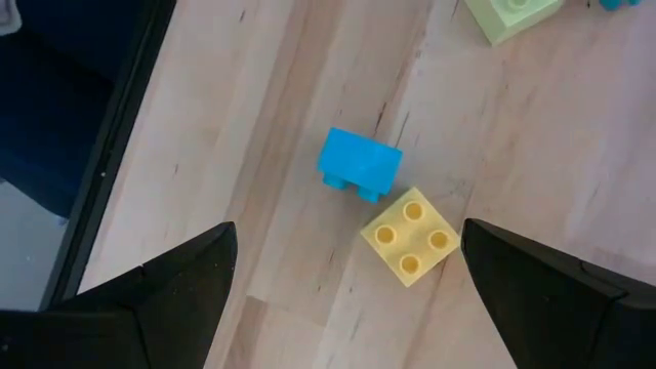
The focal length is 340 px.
Is the gripper to the left of the lime green block at (x=504, y=16) in the image?
Yes
Is the yellow block at (x=411, y=236) beyond where the jaws end up after a 60 millimetres advance along their pointing direction?
No
I need to center on the yellow block at (x=411, y=236). Shift left or right?
right
Along the direction of approach, how far does the lime green block at (x=504, y=16) lie ahead of the tips? Measure in mm.
66
remaining fingertip advance to the blue block at (x=359, y=162)? Measure in mm.
37
Is the gripper pointing at the blue block at (x=359, y=162) tightly enough, meaning within 30 millimetres?
Yes
In the end effector frame, what up/down move lines me up with the lime green block at (x=504, y=16)? Measure in mm. Positive means up.
73
